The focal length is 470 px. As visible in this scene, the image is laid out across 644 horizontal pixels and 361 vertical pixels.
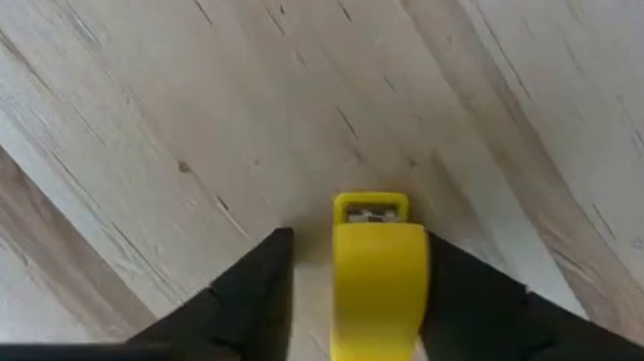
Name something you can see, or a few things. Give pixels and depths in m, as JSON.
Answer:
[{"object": "yellow staple remover", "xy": [379, 282], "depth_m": 0.086}]

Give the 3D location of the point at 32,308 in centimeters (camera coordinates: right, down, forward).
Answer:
(-6.8, 3.0, 10.7)

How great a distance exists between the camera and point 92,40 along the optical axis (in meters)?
0.089

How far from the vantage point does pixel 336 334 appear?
0.090m

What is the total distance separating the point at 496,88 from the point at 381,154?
26 millimetres

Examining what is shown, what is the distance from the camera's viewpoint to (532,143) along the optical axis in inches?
3.80

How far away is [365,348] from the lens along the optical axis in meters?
0.091

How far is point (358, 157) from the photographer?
9.7 centimetres

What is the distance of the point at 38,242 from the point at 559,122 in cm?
11.4

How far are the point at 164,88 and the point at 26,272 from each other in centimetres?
5.4

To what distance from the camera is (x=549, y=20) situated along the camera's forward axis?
8.9cm

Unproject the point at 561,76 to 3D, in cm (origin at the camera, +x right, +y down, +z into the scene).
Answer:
(4.7, -2.0, 9.2)

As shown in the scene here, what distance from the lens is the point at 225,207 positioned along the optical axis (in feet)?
0.327

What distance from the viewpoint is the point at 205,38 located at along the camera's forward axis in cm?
8.9
